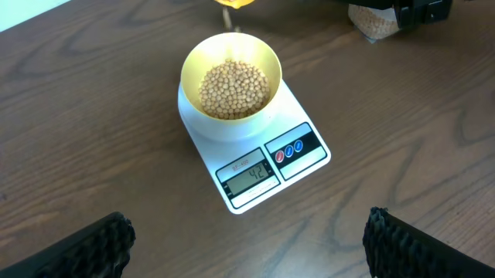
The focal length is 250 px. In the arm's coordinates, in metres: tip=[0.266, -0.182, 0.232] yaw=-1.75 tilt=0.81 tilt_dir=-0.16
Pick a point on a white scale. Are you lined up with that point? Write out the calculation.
White scale: at (257, 164)
Where the gripper would land, going straight down: (252, 229)
Offset right in the picture: about 0.006 m
Offset up in the picture: about 0.079 m
Picture right, in the arm's axes = (cos(yaw), sin(yaw)) = (cos(-1.75), sin(-1.75)) = (-0.178, -0.984)
Picture up, in the arm's axes = (-sin(yaw), cos(yaw)) = (0.984, -0.178)
Move = offset right * picture right + offset up * picture up = 0.006 * (-0.178, -0.984) + 0.079 * (0.984, -0.178) = (0.077, -0.020) m
Target = tip + move = (0.266, -0.182) + (0.077, -0.020) = (0.343, -0.202) m
Length of the move = sqrt(0.077^2 + (-0.020)^2) = 0.080 m
Lined up (within 0.02 m)? 0.080 >= 0.02, so no
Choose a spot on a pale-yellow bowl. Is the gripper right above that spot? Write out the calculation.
Pale-yellow bowl: at (240, 46)
Where the gripper would land, going straight down: (252, 229)
Offset right in the picture: about -0.017 m
Offset up in the picture: about 0.225 m
Picture right, in the arm's axes = (cos(yaw), sin(yaw)) = (cos(-1.75), sin(-1.75)) = (-0.178, -0.984)
Picture up, in the arm's axes = (-sin(yaw), cos(yaw)) = (0.984, -0.178)
Move = offset right * picture right + offset up * picture up = -0.017 * (-0.178, -0.984) + 0.225 * (0.984, -0.178) = (0.224, -0.023) m
Target = tip + move = (0.266, -0.182) + (0.224, -0.023) = (0.490, -0.205) m
Length of the move = sqrt(0.224^2 + (-0.023)^2) = 0.225 m
Lined up (within 0.02 m)? 0.225 >= 0.02, so no
